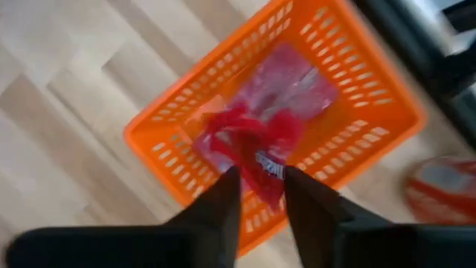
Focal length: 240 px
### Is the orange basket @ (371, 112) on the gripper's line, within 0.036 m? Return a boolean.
false

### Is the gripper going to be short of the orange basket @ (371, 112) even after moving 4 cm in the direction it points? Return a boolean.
true

